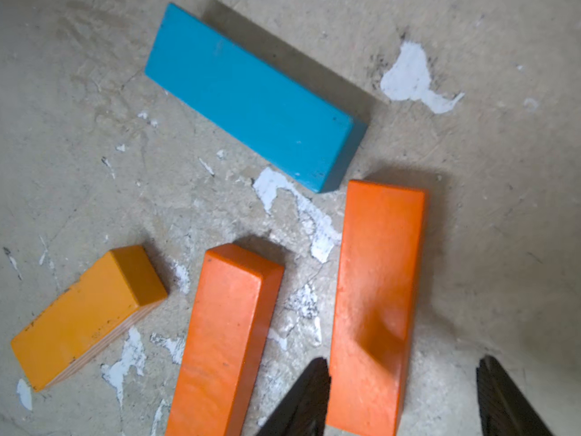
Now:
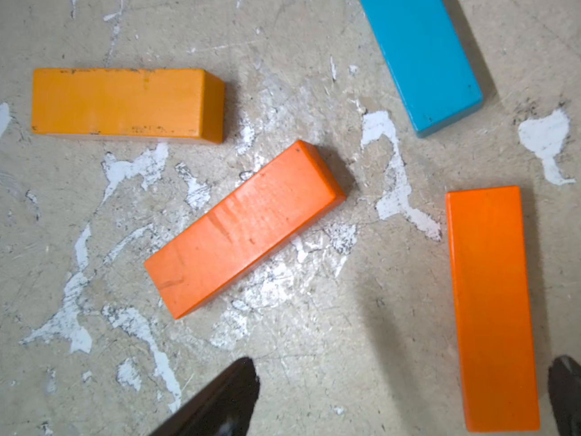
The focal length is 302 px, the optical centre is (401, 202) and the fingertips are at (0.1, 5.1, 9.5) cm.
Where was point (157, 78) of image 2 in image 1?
[84, 283]
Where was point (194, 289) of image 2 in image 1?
out of view
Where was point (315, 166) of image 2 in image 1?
[231, 263]
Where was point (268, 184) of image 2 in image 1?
[207, 306]
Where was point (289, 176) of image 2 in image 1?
[218, 287]
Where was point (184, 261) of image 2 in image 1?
[189, 419]
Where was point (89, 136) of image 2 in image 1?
[76, 363]
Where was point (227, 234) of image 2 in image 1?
[203, 372]
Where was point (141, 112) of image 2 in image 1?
[91, 319]
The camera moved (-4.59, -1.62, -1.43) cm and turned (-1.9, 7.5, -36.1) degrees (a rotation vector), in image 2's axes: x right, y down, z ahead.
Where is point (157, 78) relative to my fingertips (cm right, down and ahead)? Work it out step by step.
Same point in image 1: (84, 283)
Lens distortion: small
Without the rotation = (84, 283) rotated by (1.9, -7.5, 36.1) degrees = (7, 36)
Disparity in x = 7 - 157 = -150 px
Pixels from centre = 7 - 401 = -394 px
Depth = (focal length * move right - pixels from centre * move ahead) / disparity = (302 * (-4.59) - (-394) * (-1.43)) / (-150) = (-1386.18 - 563.42) / (-150) = -1949.6 / (-150) = 13.0 cm
Right of the camera ≈ -10.5 cm
Down from the camera ≈ -5.0 cm
From the fingertips = (right, down, depth) - fingertips = (-10.5, -5.0, 13.0) - (0.1, 5.1, 9.5) = (-10.6, -10.1, 3.5) cm
Between the fingers? no
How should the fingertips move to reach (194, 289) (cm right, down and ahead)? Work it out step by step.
Same point in image 1: out of view, so can't triangulate
Estimated depth ≈ 13.0 cm
Right of the camera ≈ -8.9 cm
Down from the camera ≈ 3.5 cm
From the fingertips = (right, down, depth) - fingertips = (-8.9, 3.5, 13.0) - (0.1, 5.1, 9.5) = (-9.0, -1.6, 3.5) cm
Between the fingers? no
